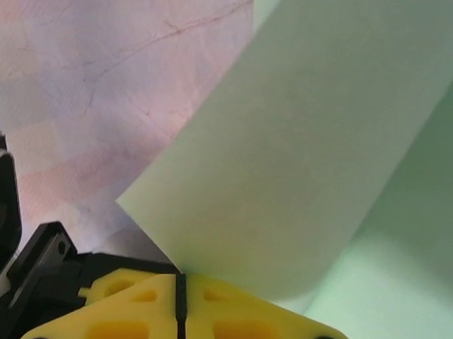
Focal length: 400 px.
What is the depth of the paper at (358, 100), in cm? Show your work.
Physical span: about 4.1 cm
Edges: (261, 25), (412, 142)
Apparent span = sqrt((412 - 261)^2 + (142 - 25)^2) = 191 px
Distance = focal length * physical span / apparent span = 400 * 4.1 / 191 = 8.6 cm
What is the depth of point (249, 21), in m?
0.100
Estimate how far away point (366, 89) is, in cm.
8.0
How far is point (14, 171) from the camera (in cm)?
12.8
